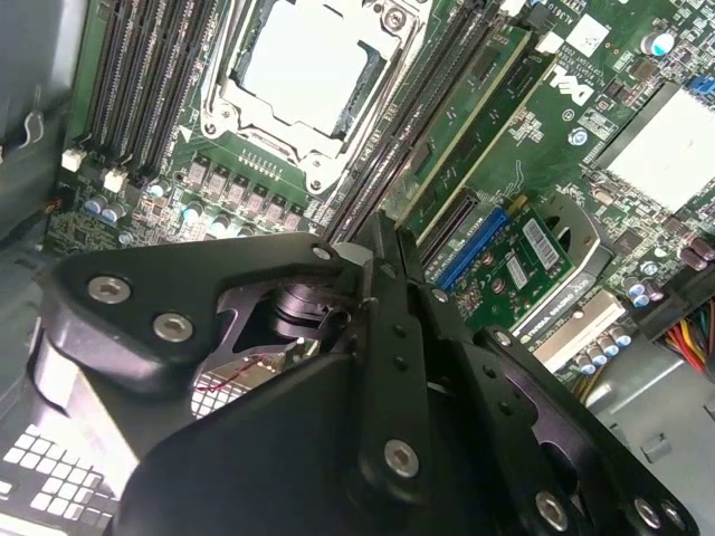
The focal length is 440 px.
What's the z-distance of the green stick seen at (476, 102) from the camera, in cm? 18.0cm
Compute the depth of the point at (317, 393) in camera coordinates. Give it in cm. 7.8cm
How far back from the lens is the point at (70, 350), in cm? 6.8cm
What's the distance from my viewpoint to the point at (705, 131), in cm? 18.7cm
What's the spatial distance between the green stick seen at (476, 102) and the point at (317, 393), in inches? 5.8in
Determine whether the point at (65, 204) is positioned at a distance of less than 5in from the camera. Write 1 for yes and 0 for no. 0
